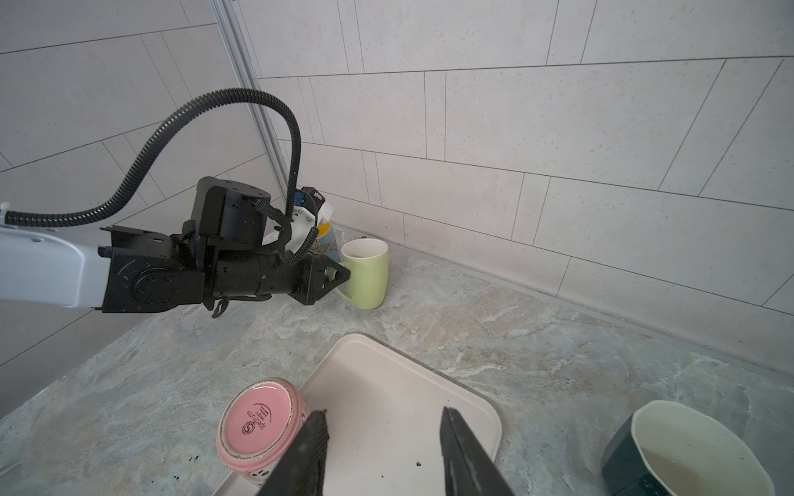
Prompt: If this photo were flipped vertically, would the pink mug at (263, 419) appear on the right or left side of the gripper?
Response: left

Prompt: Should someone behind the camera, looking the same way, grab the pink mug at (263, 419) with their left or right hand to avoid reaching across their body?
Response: left

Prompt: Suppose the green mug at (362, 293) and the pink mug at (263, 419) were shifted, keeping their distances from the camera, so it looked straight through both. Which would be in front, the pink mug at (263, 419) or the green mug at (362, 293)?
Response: the pink mug

